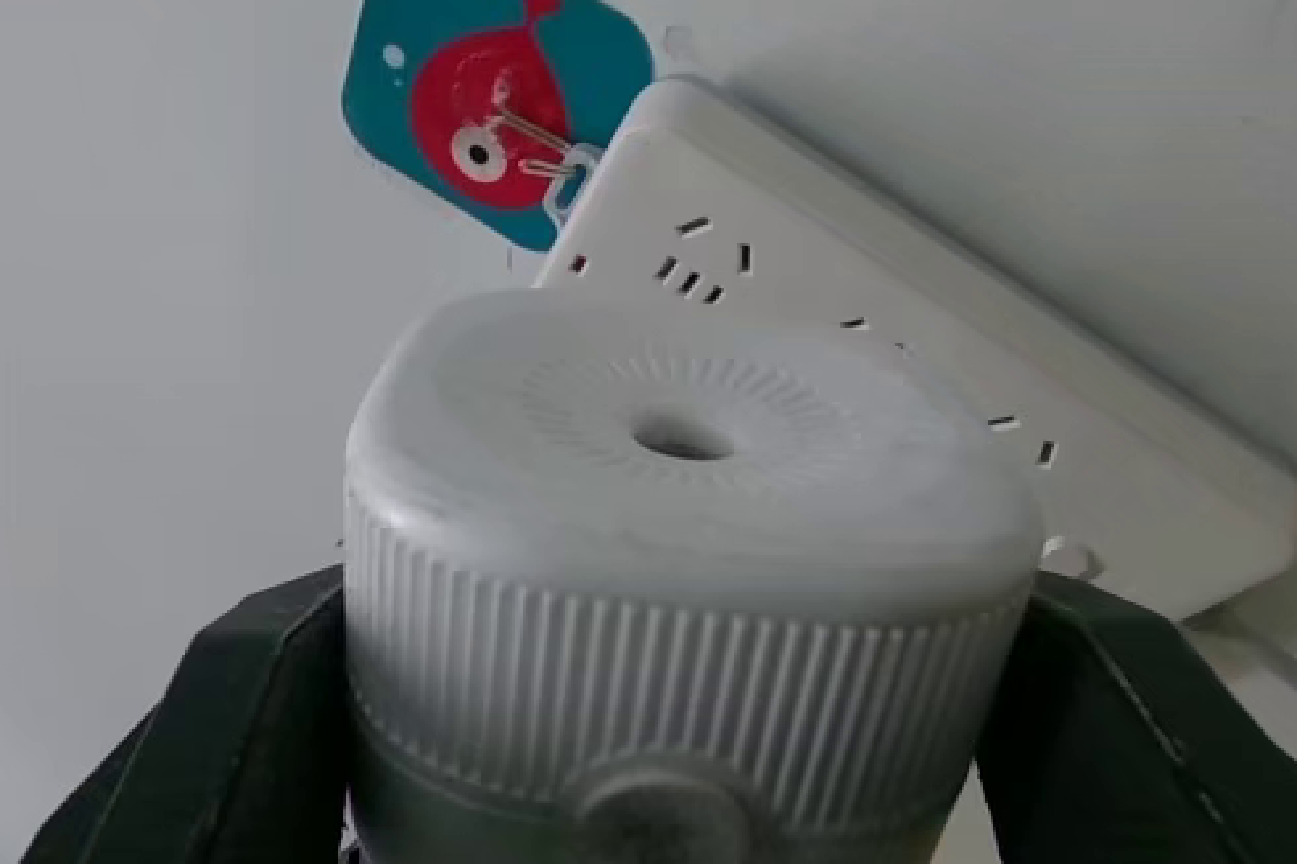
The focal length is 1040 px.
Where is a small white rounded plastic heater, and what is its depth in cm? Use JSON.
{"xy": [690, 566], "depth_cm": 6.7}
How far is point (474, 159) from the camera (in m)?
0.249
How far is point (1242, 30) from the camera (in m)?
0.192
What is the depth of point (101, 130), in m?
0.287
